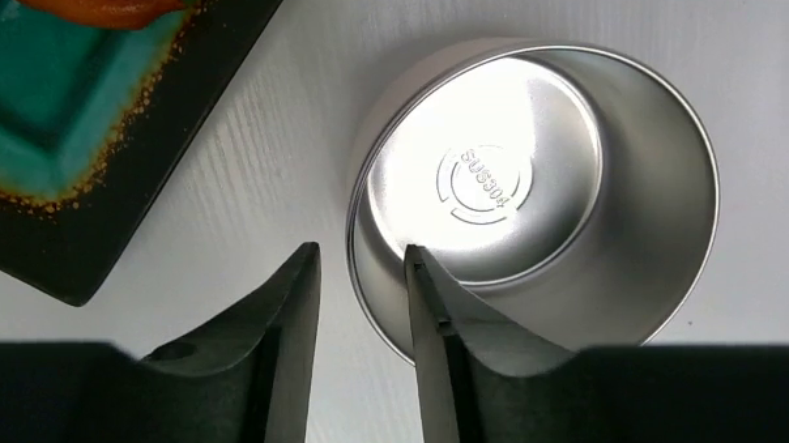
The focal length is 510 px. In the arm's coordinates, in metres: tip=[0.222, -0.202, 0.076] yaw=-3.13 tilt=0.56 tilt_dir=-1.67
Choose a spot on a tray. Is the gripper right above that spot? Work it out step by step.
Tray: at (76, 118)
Spot straight below the gripper: (365, 254)
Gap right in the image ≈ -0.104 m
Gap up in the image ≈ 0.032 m
Image right, in the arm's axes = (cos(yaw), sin(yaw)) = (cos(-3.13), sin(-3.13)) = (-1.000, -0.012)
Image up, in the arm's axes = (-sin(yaw), cos(yaw)) = (0.012, -1.000)
Move = gap right × image right + gap up × image up = -0.104 × (-1.000, -0.012) + 0.032 × (0.012, -1.000) = (0.104, -0.031) m
Target = tip + move = (0.222, -0.202) + (0.104, -0.031) = (0.326, -0.233) m
Length of the move = √(0.104² + (-0.031)²) = 0.109 m
Lined up (within 0.02 m)? 0.109 ≥ 0.02, so no
